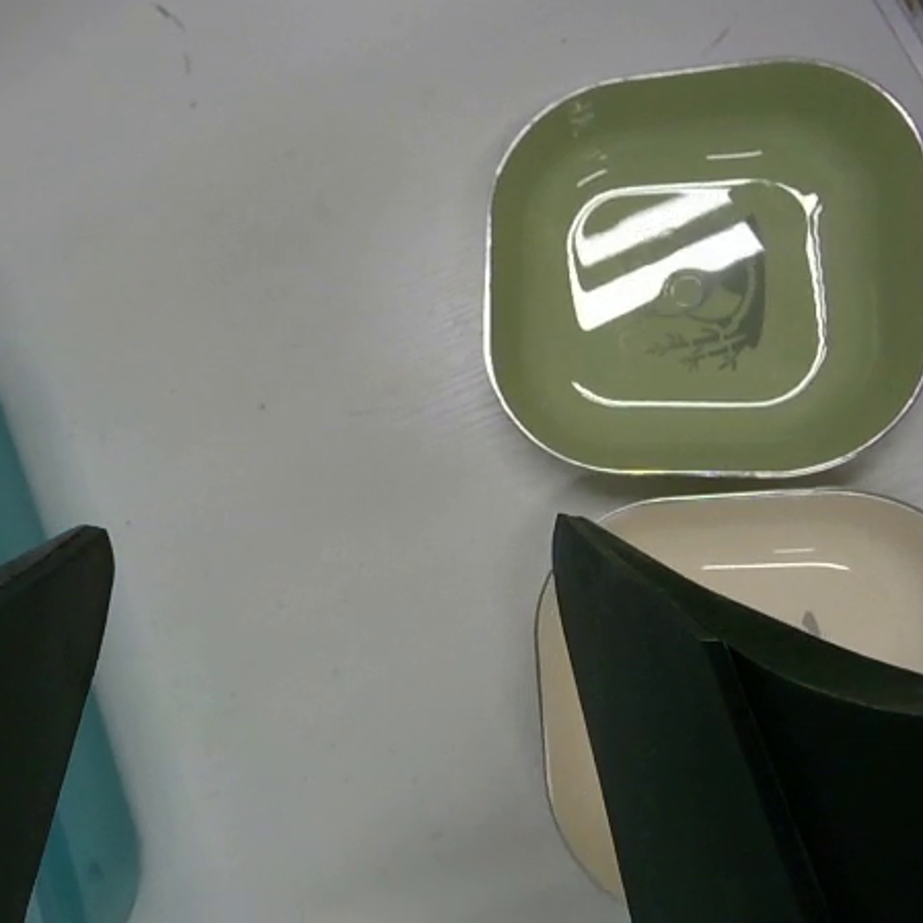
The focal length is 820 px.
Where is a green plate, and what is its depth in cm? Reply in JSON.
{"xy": [710, 305], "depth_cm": 30.3}
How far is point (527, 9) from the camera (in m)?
0.339
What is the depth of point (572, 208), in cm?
32.1
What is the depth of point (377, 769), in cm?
33.2
